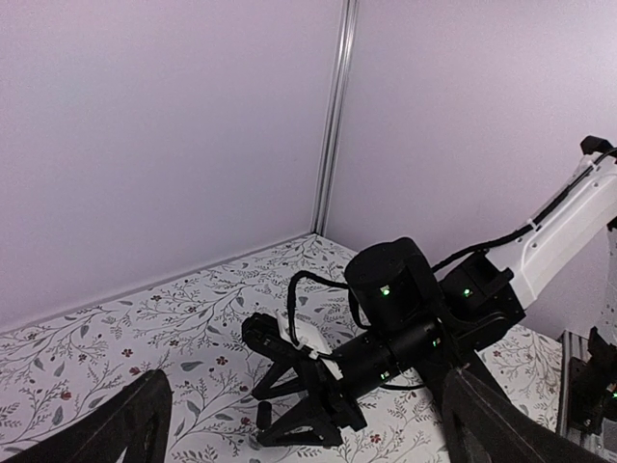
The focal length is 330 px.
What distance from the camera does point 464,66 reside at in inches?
24.37

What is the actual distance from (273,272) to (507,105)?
62.6 centimetres

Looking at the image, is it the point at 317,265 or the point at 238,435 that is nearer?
the point at 238,435

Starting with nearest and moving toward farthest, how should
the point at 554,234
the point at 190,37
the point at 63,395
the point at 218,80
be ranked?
1. the point at 554,234
2. the point at 63,395
3. the point at 190,37
4. the point at 218,80

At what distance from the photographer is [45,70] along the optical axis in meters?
0.33

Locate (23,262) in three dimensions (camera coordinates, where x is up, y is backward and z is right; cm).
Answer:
(-5.7, -38.8, -44.8)

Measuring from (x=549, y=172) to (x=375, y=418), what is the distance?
585 mm

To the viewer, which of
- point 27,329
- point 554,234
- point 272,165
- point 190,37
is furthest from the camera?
point 272,165

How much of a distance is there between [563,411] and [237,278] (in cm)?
65.4

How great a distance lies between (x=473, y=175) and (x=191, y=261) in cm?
64.8

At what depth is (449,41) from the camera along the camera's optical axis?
0.62 metres

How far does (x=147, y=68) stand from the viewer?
45.6cm

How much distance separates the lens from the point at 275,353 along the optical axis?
0.26 meters

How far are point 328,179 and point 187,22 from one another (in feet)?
1.85

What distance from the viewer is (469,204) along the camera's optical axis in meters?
0.69

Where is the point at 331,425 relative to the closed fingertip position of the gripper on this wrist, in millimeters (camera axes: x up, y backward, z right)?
(-121, -157, 22)

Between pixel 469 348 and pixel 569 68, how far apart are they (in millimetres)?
624

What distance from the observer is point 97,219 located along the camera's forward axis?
479 millimetres

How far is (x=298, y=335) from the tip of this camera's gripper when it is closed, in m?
0.18

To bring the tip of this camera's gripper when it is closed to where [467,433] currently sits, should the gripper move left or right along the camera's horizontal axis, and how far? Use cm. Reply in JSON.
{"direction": "right", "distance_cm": 4.9}

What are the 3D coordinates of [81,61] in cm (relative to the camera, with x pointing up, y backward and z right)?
(24.8, -36.9, -33.4)

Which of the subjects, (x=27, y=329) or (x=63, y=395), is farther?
(x=27, y=329)

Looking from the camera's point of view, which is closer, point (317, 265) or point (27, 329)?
point (27, 329)

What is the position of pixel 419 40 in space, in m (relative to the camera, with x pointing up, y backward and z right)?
(0.445, -0.668, 0.274)

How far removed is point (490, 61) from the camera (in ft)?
1.90

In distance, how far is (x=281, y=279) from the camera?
672 mm

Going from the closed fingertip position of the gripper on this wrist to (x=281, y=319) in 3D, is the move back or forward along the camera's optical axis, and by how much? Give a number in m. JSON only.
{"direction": "forward", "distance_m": 0.182}
